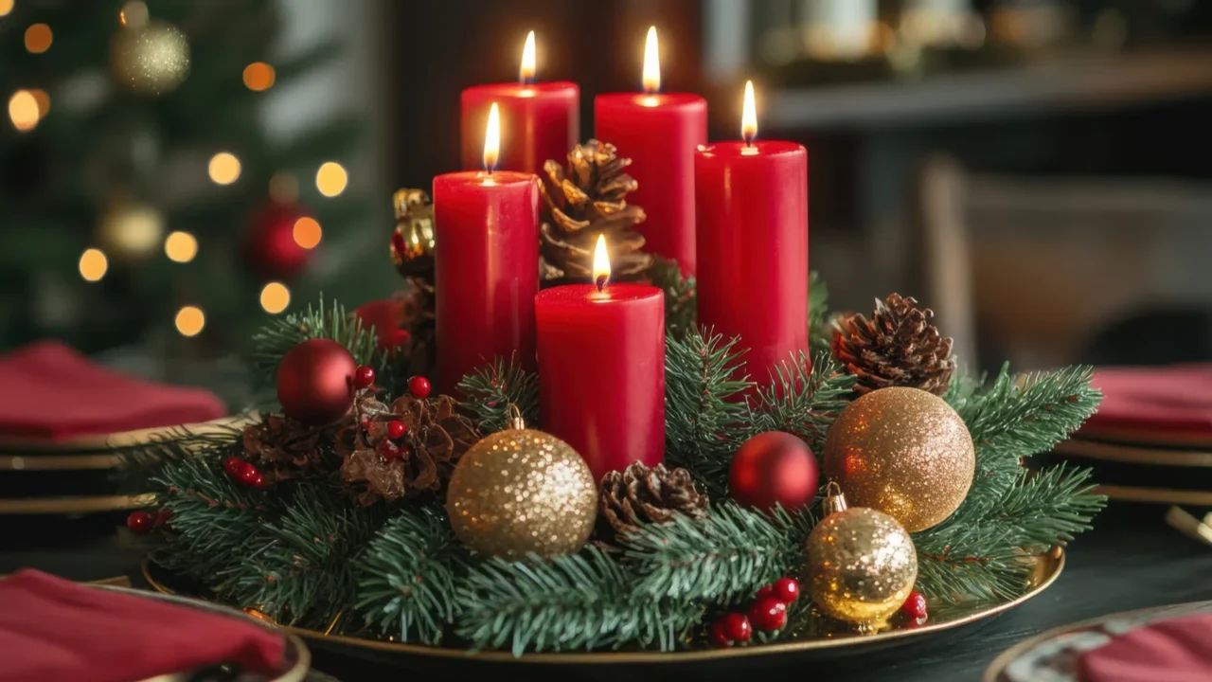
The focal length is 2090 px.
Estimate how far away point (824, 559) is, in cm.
92.8
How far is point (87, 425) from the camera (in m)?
1.242
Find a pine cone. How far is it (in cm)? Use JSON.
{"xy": [589, 217], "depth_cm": 107.8}
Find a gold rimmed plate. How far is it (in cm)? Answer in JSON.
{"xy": [704, 655], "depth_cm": 89.1}
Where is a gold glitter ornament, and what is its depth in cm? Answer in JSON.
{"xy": [901, 456], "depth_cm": 98.5}
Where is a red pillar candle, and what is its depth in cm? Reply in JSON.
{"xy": [753, 244], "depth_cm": 103.9}
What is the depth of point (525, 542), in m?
0.931
